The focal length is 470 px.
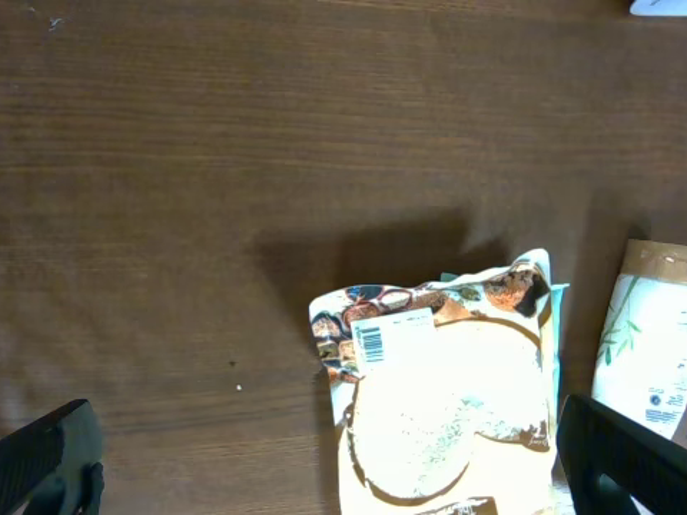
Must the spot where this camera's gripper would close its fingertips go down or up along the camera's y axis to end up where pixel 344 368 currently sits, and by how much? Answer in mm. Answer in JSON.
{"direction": "down", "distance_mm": 35}

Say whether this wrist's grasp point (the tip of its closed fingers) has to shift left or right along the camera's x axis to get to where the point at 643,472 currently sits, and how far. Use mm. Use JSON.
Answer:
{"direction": "right", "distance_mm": 50}

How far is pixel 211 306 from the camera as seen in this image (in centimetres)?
29.3

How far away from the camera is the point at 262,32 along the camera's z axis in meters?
0.289

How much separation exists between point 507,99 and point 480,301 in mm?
146

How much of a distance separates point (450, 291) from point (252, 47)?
194mm

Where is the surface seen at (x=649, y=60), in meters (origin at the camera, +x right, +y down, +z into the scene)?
(0.225, -0.145, 0.347)

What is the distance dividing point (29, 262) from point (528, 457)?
0.334 meters

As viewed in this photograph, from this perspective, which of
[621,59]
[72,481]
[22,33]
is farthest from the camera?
[621,59]

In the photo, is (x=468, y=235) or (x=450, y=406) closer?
(x=450, y=406)

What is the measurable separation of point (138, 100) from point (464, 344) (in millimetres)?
246

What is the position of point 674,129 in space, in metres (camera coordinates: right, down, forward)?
(0.250, -0.097, 0.356)

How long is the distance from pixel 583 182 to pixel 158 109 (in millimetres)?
297

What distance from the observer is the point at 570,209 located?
0.342 meters

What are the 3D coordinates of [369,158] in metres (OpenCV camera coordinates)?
(0.017, -0.066, 0.308)

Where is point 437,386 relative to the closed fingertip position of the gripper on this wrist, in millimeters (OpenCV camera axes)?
(63, 48, 201)

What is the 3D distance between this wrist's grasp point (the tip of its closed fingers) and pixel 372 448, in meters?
0.228

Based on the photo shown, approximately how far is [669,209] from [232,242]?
32.8 cm

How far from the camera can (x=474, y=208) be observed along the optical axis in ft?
1.071

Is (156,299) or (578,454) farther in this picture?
(156,299)

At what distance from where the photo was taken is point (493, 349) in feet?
0.940

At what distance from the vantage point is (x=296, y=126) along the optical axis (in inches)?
11.69

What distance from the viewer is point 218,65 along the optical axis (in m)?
0.284

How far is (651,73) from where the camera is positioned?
1.144 ft

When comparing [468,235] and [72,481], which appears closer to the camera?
[72,481]

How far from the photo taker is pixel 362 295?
0.895 ft

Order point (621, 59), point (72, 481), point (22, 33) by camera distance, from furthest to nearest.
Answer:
point (621, 59) → point (22, 33) → point (72, 481)
